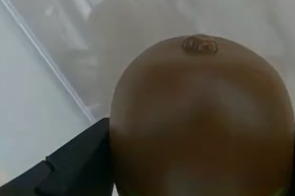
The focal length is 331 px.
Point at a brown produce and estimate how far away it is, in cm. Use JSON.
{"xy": [200, 138], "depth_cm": 7.7}
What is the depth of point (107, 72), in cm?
14.1
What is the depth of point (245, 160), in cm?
7.8
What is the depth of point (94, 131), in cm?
9.5
